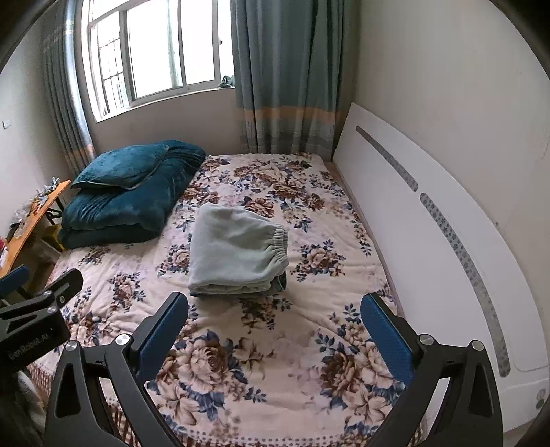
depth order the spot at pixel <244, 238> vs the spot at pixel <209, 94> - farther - The spot at pixel <209, 94>
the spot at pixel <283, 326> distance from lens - 64.1 centimetres
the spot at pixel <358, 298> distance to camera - 70.8 centimetres
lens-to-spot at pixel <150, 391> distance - 44.6 centimetres
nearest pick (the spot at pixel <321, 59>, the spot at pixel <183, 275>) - The spot at pixel <183, 275>
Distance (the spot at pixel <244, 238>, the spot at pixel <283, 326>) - 31.7 centimetres
